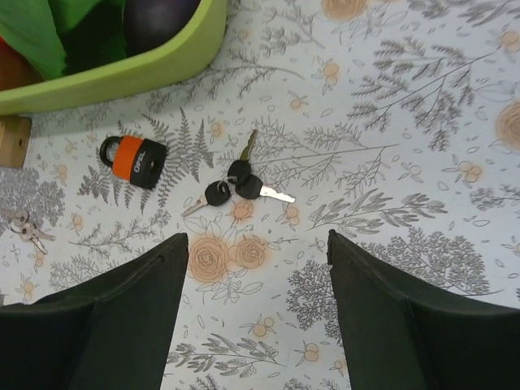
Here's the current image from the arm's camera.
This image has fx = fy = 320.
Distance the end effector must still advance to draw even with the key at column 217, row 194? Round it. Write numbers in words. Eleven centimetres
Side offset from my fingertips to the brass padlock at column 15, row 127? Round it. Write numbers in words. Left twenty-seven centimetres
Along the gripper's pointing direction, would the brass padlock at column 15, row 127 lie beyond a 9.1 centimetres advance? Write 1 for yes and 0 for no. 1
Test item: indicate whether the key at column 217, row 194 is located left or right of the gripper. Left
